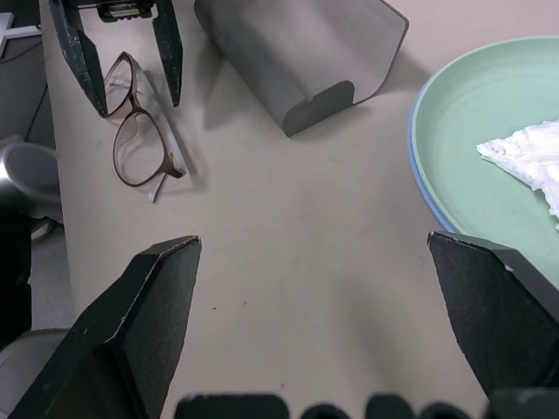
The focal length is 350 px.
> distance from camera to point (542, 44), in inches? Roughly is fine. Answer in a sentence.
Point (542, 44) sits about 8 inches away.
> Which one is farther, camera-wise: point (141, 400) or point (305, 109)? Answer in a sentence.
Point (305, 109) is further away.
> Estimate the camera's range to point (59, 354). (in inches) Roughly is fine. Tell me briefly.
Approximately 2 inches.
> Compute the depth of point (487, 177) in camera coordinates. (in inches) Roughly is fine. Tell me briefly.
Depth: 7 inches.
> Report the depth value at point (246, 184). (in inches) Roughly is fine. Tell me briefly.
Looks like 7 inches.
> What depth does the camera see point (495, 137) at, in inches? Roughly is fine. Answer in a sentence.
Point (495, 137) sits about 7 inches away.
